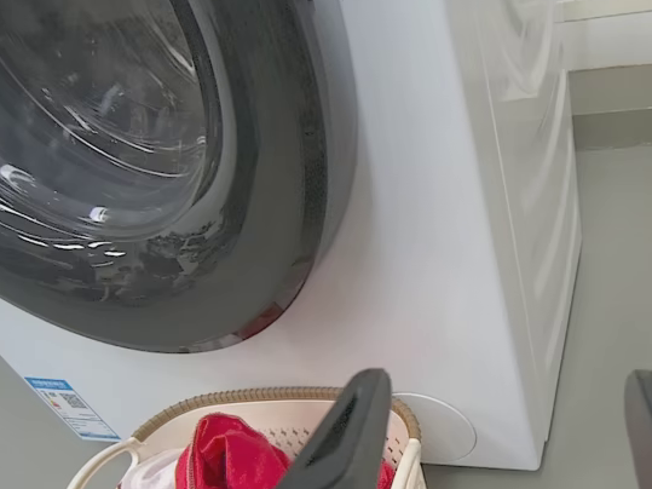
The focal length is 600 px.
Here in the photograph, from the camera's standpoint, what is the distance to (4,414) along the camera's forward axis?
1.04 metres

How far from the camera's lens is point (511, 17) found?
48.3 cm

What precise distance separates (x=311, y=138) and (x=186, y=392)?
0.41m

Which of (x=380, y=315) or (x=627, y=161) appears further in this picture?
(x=627, y=161)

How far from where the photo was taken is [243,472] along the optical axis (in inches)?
20.05

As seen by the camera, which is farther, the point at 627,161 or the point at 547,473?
the point at 627,161

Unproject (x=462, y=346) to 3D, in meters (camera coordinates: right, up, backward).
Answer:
(0.112, -0.085, -0.487)

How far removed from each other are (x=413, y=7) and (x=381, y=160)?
10.0 centimetres

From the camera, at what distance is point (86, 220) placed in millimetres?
586

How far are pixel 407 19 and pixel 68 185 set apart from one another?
37.3cm

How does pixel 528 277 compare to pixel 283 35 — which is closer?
pixel 283 35

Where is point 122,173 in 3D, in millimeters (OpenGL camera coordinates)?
(-170, 57, -592)

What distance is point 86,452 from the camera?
0.88 metres

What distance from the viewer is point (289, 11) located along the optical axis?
34.7 cm

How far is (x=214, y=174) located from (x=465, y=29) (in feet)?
0.63

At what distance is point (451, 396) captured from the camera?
1.725ft

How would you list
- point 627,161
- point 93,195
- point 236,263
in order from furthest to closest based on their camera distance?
point 627,161, point 93,195, point 236,263

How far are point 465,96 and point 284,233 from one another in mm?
153

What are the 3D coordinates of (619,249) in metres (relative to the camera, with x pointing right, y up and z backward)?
(0.446, 0.000, -0.850)

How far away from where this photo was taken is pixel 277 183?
0.41 m

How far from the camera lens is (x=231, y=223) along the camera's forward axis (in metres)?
0.46

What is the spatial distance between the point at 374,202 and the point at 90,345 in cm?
40.5

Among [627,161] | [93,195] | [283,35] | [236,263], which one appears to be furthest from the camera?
[627,161]
